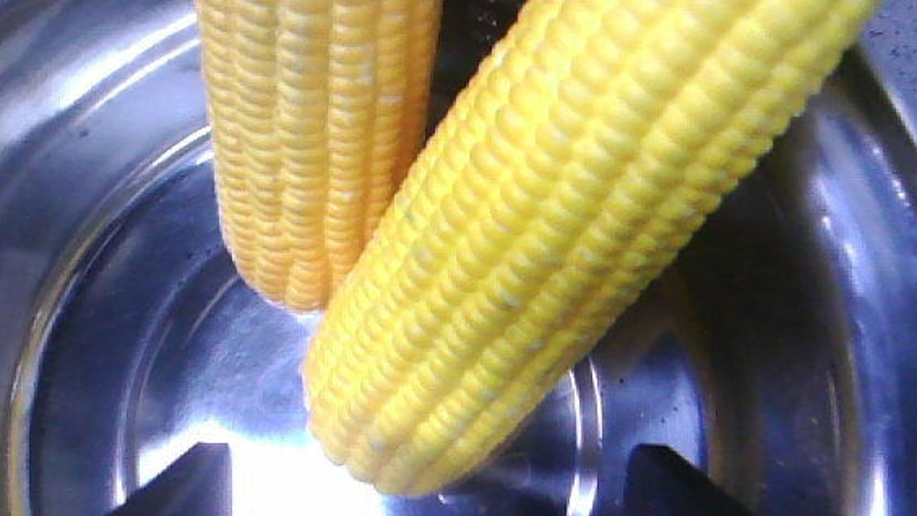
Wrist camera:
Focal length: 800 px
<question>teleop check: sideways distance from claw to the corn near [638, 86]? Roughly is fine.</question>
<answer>Right: 3 cm</answer>
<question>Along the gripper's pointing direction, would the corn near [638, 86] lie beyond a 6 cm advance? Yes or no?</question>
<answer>No</answer>
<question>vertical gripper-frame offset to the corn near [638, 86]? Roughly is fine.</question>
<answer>Up: 6 cm</answer>
